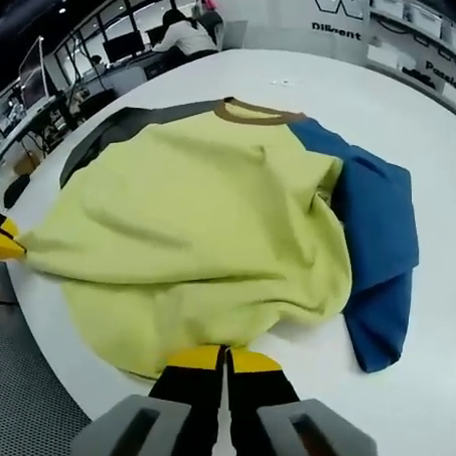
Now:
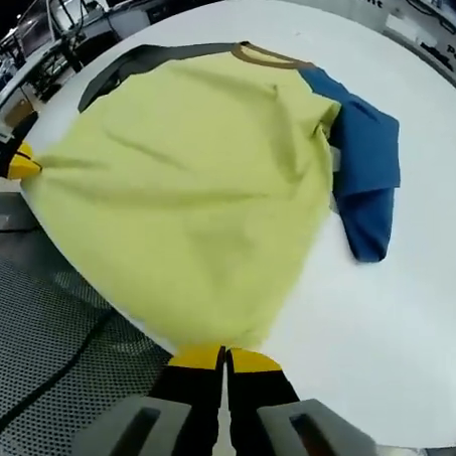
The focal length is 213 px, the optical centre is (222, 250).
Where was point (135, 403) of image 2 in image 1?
on the gripper
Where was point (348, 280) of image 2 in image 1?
[352, 394]
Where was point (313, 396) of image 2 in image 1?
out of view
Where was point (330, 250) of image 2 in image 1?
[331, 363]
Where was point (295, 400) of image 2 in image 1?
on the gripper
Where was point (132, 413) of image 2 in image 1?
on the gripper
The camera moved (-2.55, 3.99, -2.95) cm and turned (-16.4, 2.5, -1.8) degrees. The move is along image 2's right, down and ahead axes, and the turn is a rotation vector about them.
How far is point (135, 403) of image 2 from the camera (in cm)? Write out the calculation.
Same point in image 1: it moves with the camera, so can't triangulate
Depth ~ 5.1 cm
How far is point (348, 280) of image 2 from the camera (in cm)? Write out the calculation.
Same point in image 1: (352, 394)
Lens distortion: too large to triangulate
Depth ~ 14.9 cm
